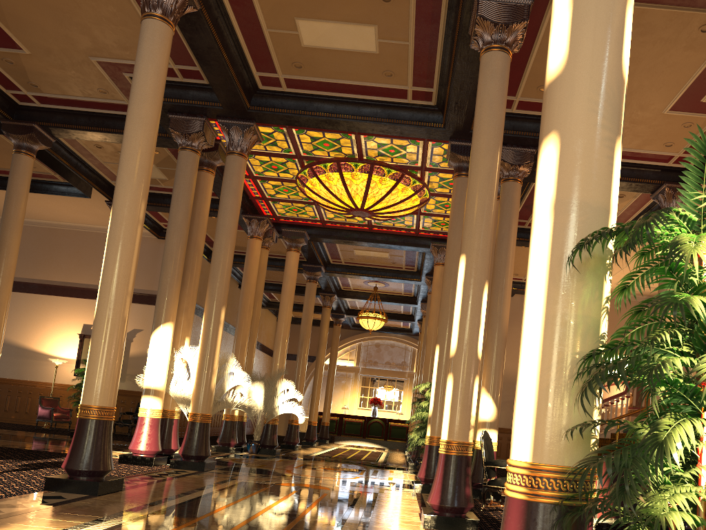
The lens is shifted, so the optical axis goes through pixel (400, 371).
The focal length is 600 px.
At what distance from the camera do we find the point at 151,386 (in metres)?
9.85

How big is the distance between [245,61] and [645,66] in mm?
5721

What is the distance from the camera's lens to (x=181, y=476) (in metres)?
8.67

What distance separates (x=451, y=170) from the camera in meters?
11.9

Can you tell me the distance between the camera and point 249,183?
13657 mm

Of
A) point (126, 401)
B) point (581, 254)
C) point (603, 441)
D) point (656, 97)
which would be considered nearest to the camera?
point (581, 254)

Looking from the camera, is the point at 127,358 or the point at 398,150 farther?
the point at 127,358

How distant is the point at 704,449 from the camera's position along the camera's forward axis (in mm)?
2014

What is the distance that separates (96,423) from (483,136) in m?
5.22

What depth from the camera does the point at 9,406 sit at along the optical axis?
59.7 feet

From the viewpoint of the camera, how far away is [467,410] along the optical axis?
6.41 m

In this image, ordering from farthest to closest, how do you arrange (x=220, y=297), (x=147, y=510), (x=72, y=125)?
1. (x=72, y=125)
2. (x=220, y=297)
3. (x=147, y=510)

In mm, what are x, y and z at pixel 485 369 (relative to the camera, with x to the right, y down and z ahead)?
(1410, -39, 9971)

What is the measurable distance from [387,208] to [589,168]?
1087 cm

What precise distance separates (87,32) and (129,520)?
293 inches

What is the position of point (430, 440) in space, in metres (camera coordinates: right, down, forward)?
(0.51, 1.12, 9.81)

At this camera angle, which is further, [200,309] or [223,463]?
[200,309]

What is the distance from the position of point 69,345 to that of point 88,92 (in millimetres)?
10118

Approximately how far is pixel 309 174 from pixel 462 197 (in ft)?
12.8

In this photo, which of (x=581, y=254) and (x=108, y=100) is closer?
(x=581, y=254)

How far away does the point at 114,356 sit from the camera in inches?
257

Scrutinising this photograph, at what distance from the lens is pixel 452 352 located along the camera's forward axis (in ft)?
21.5

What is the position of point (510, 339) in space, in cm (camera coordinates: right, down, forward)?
(381, -113, 2080)
